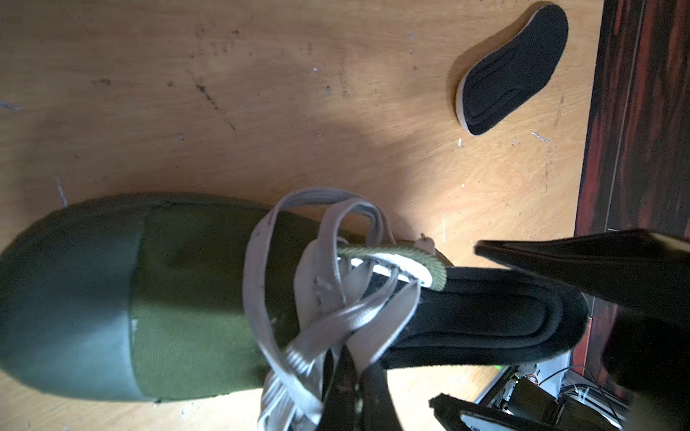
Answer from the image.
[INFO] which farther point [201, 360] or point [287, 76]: point [287, 76]
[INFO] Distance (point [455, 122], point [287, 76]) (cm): 17.7
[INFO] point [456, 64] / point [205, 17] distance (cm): 21.3
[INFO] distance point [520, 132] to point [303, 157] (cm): 30.3
